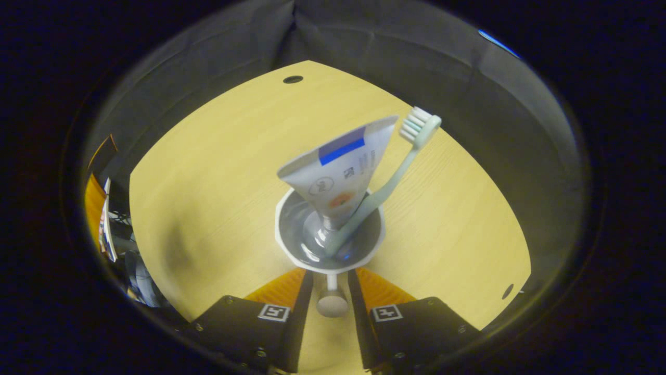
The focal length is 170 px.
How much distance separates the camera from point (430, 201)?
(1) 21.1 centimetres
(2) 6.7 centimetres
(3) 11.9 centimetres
(1) 21.1 centimetres
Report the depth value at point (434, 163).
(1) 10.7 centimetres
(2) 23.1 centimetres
(2) 23.1 centimetres
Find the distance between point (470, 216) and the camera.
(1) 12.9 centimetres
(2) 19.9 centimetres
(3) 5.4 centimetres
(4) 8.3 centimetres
(2) 19.9 centimetres
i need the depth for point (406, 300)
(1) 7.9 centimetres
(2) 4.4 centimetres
(1) 7.9 centimetres
